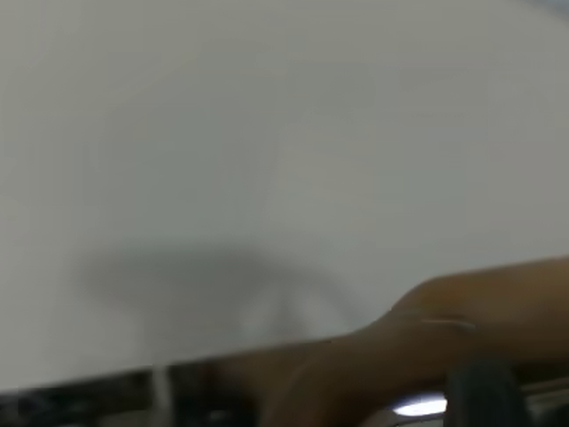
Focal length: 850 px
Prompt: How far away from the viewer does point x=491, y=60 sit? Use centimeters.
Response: About 51.0 centimeters.

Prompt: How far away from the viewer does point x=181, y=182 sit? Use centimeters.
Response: About 49.5 centimeters.

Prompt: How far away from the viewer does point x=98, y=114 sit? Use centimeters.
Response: About 49.3 centimeters.

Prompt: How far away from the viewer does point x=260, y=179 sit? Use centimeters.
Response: About 49.9 centimeters.

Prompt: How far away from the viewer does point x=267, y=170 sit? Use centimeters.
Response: About 49.9 centimeters.

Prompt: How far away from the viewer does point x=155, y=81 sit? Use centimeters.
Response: About 49.6 centimeters.

